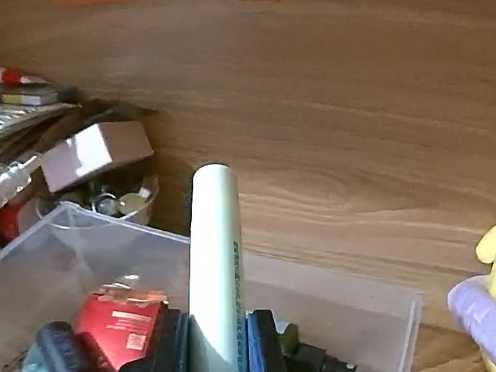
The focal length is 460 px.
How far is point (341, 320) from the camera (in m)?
0.27
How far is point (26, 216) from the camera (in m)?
0.38
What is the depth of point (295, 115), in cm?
34.7
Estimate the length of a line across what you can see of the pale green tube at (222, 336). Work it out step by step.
Actual size ≈ 1.4 cm
Edges: (191, 336), (245, 336)
Apparent size = 245 - 191 = 54 px
